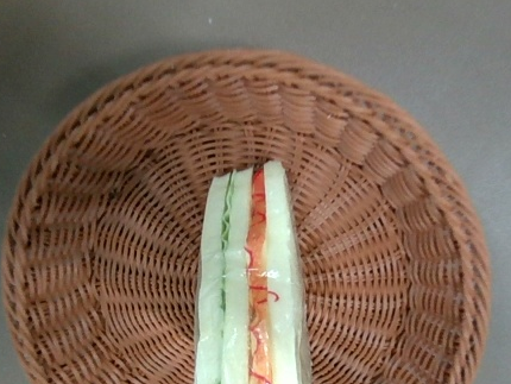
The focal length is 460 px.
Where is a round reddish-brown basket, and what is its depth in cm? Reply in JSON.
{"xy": [102, 243], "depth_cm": 31.2}
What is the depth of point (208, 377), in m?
0.213
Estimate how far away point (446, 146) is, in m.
0.299
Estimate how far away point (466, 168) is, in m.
0.301
